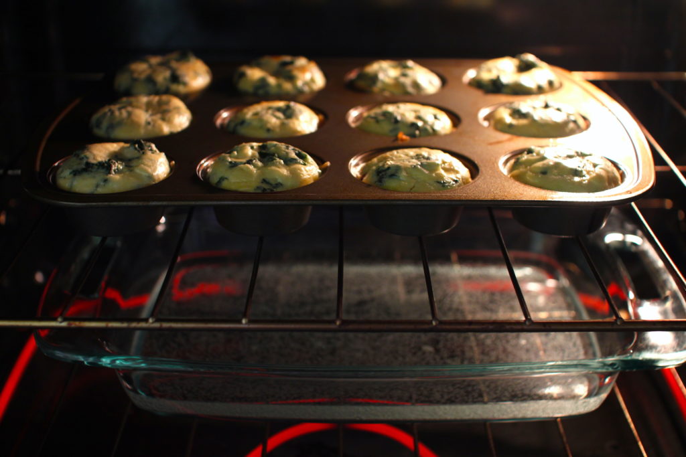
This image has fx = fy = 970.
Query: The spot at 618,55 or the muffin tin: which one is nearer the camera?
Result: The muffin tin
Query: How much is the distance from the spot at 618,55 to the muffin tin near 353,145? I need it in inches. A rough figure will do. Write numbers in words.
Result: Nine inches
Query: Please report the distance between the lens and the baked egg muffin near 112,167. I need it in inches. A rough figure will do. Write numbers in words.
Result: Twenty-two inches
Query: The spot at 275,257 vs the spot at 392,213: how much deeper into the scene is the first? I need it in inches. A rough figure will do. Write numbers in words.
Result: Five inches
Query: the depth at the muffin cup near 113,219? I need it in inches. A rough figure will do. Write numbers in words.
Result: Twenty-two inches
Query: Please give distance of the spot at 611,170 from the muffin cup near 113,219. I need it in inches. A rough figure will do. Write numbers in words.
Result: Twelve inches
Query: So how far is the spot at 392,213 from the baked egg muffin near 112,167? I need it in inches. A rough figure will do. Write numbers in words.
Result: Seven inches
